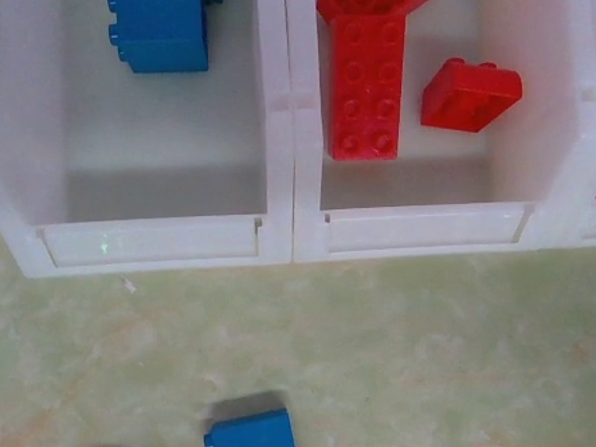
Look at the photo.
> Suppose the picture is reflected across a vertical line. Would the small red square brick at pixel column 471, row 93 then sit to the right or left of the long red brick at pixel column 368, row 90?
Left
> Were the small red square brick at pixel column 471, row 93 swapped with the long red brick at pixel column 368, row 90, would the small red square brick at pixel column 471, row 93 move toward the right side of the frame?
No
